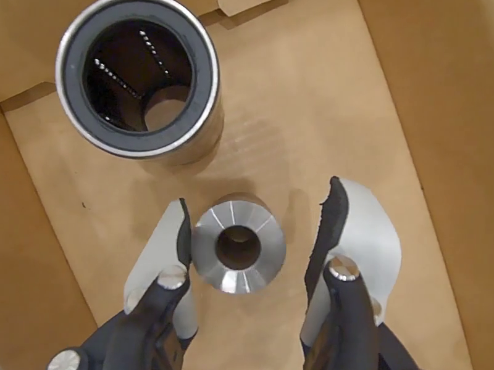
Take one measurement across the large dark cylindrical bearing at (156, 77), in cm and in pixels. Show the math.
Physical size: about 4.9 cm
Endpoints: (55, 77), (218, 77)
Size in pixels = 218 - 55 = 163 px
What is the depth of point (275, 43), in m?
0.151
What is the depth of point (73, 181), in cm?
16.1
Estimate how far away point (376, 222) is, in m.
0.096
